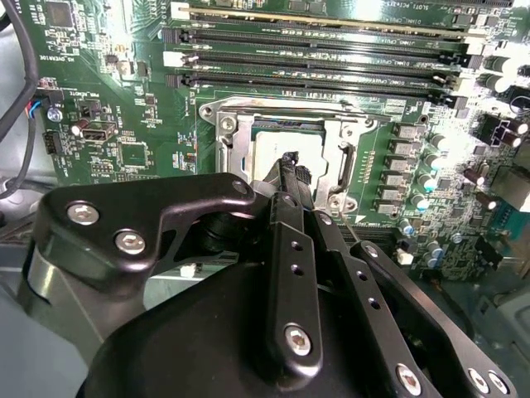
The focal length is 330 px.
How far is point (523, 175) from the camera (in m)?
0.193
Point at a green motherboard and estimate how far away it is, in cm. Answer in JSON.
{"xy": [138, 74], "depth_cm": 17.6}
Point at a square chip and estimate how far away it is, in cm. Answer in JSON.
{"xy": [61, 12], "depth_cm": 16.3}
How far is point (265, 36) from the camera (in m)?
0.167
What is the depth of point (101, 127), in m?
0.182
